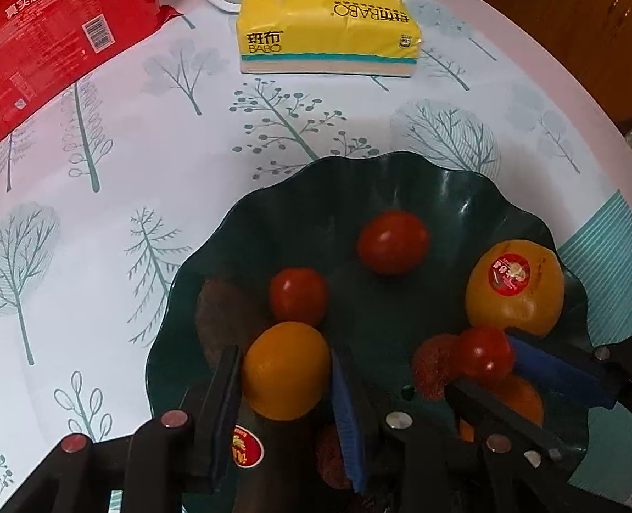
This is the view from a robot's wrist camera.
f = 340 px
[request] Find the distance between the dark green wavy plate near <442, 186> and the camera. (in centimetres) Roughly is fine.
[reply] Depth: 18 centimetres.
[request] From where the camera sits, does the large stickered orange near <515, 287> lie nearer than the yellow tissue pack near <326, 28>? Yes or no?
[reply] yes
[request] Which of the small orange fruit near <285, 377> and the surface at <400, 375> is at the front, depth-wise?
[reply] That's the small orange fruit near <285, 377>.
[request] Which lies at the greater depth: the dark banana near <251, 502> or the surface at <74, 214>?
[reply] It's the surface at <74, 214>.
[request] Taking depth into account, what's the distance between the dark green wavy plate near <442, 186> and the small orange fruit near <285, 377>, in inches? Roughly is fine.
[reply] roughly 5 inches
